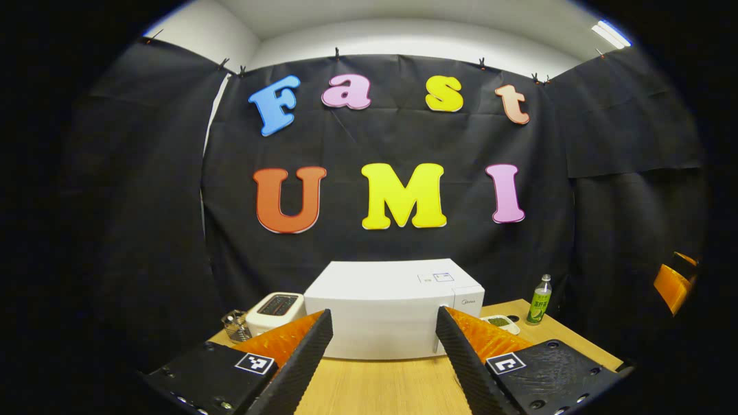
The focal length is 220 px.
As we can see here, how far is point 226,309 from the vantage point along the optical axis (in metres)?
0.76

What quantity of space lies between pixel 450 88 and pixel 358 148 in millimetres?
569

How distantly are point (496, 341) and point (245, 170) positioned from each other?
995 mm

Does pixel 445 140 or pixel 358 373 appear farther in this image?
pixel 445 140

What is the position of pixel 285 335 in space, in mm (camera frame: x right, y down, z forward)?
(-51, 83, 101)

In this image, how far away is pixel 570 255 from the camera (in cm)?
73.7

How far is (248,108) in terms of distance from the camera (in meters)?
0.85

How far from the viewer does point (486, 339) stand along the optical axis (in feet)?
0.27

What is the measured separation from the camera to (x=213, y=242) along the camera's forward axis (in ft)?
2.56

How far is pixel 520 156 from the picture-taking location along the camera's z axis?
0.81 metres

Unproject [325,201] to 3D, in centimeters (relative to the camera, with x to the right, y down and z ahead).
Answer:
(-17.2, -2.8, 84.5)

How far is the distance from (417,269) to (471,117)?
791mm

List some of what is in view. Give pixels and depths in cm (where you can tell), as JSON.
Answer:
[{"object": "green bottle", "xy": [539, 300], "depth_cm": 45.9}, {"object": "white microwave", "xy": [390, 310], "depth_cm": 40.9}, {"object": "wooden table", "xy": [376, 392]}, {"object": "white toaster", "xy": [274, 312], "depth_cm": 46.5}]

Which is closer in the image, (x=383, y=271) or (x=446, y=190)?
(x=383, y=271)

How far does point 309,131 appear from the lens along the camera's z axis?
864mm

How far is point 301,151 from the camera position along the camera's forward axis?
85.9cm

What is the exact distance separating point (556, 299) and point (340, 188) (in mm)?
1255

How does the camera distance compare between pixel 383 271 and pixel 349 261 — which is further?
pixel 349 261
